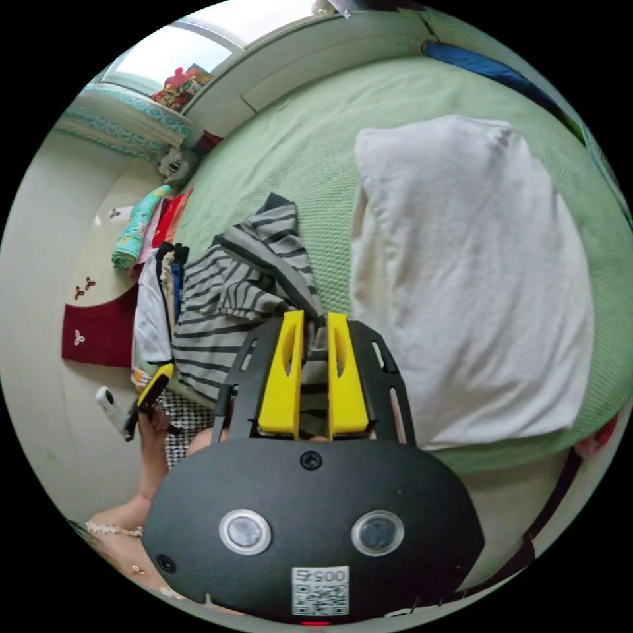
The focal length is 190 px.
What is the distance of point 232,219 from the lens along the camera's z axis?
411mm

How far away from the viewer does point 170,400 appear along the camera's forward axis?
0.701 m

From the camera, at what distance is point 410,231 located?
0.131 meters

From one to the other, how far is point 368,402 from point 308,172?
0.400 m

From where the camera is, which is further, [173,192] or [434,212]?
[173,192]

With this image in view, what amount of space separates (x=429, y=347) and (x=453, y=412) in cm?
7.2

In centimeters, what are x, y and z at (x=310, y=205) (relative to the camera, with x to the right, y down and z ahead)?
(-0.4, -17.8, 25.4)

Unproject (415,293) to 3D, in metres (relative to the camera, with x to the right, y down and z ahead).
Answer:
(0.081, -0.023, 0.135)

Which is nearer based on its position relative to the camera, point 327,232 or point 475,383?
point 475,383

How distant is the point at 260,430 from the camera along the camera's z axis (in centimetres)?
6.1

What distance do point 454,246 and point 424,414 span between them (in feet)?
0.470

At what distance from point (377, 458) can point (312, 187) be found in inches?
14.52

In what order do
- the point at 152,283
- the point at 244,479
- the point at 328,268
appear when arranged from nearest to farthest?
the point at 244,479
the point at 328,268
the point at 152,283

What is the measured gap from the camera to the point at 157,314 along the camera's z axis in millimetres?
428

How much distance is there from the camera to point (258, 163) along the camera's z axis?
0.426 m

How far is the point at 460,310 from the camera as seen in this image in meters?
0.120

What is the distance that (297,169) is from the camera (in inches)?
12.53
